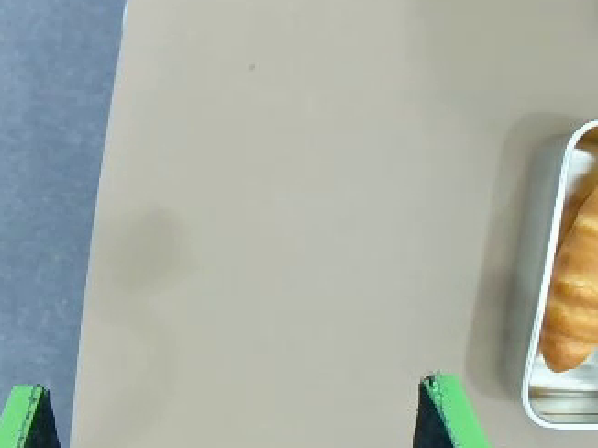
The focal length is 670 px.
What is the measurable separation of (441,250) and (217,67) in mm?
174

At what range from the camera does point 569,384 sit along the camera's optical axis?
0.425 metres

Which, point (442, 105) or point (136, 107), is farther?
point (442, 105)

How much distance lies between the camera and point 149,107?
365 millimetres

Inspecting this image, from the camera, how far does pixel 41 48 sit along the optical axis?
1170 mm

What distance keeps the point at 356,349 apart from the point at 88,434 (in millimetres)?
172

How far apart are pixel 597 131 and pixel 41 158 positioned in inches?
41.24

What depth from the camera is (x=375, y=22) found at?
383 millimetres

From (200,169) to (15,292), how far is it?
0.971m

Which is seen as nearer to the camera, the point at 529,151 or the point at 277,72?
the point at 277,72

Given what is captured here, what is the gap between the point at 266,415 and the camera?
39.5 centimetres

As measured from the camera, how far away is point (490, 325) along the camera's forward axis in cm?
41.5

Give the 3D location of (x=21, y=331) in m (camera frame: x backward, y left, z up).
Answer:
(-1.205, 0.538, -0.210)

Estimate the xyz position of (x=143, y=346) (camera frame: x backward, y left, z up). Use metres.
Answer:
(-0.377, 0.090, -0.071)

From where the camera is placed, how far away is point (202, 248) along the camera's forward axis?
1.241 feet

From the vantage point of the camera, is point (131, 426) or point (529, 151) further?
point (529, 151)

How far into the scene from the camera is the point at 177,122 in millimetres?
369

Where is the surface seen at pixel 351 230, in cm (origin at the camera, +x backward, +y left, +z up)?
(-39.3, -3.1, -0.4)

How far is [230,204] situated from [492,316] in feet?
0.597

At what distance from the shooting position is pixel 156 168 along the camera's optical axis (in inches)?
14.53

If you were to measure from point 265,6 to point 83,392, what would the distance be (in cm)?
25.1
